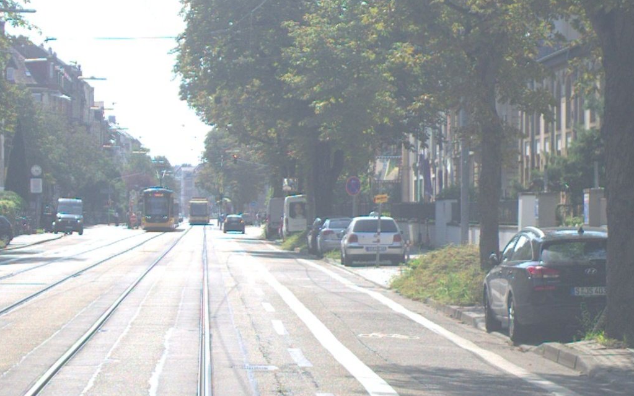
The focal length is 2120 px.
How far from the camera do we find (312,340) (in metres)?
25.9

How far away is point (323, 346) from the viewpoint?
24.9 m

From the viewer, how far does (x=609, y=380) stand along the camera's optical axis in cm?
2190

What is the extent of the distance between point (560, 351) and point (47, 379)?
7.85 metres

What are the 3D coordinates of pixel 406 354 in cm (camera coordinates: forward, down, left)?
(2390, 175, -100)

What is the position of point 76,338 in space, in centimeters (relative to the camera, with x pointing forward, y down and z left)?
(2558, 169, 291)

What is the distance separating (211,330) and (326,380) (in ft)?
27.1

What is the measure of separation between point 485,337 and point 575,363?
176 inches

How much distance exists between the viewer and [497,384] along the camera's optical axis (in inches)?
798

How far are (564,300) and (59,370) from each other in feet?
28.1

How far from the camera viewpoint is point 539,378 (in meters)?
21.5

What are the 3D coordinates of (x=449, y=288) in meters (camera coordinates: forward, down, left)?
(38.24, 1.62, -2.38)

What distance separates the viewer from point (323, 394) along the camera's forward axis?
1807 cm

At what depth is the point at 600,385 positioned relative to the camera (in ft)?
69.4

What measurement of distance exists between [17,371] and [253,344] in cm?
555

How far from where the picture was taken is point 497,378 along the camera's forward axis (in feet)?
69.6

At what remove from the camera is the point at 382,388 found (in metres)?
19.0

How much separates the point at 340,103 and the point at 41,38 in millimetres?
11265
